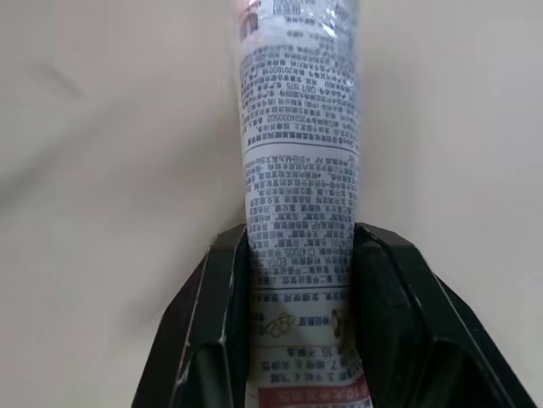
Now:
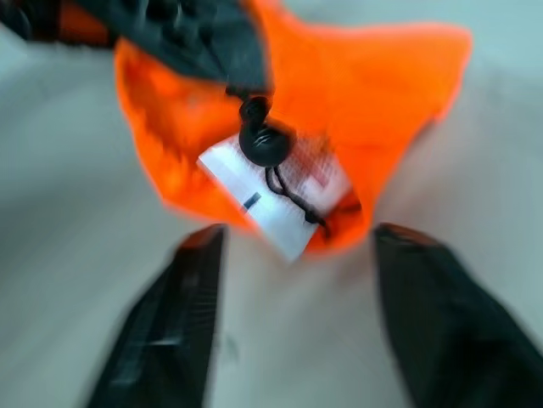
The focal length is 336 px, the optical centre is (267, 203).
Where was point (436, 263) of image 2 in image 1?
on the gripper
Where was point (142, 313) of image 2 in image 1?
on the gripper
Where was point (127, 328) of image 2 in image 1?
on the gripper
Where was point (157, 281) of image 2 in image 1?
on the gripper
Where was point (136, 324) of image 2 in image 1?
on the gripper
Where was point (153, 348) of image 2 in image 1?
on the gripper
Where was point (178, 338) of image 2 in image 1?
on the gripper
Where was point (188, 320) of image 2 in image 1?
on the gripper
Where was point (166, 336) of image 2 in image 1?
on the gripper
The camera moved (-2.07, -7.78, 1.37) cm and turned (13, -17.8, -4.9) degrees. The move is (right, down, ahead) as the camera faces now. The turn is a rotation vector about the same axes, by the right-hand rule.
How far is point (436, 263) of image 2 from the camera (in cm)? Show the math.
Match in image 1: it moves with the camera, so can't triangulate
Estimated depth ~ 7.2 cm
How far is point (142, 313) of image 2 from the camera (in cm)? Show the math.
Match in image 1: it moves with the camera, so can't triangulate
Estimated depth ~ 6.5 cm
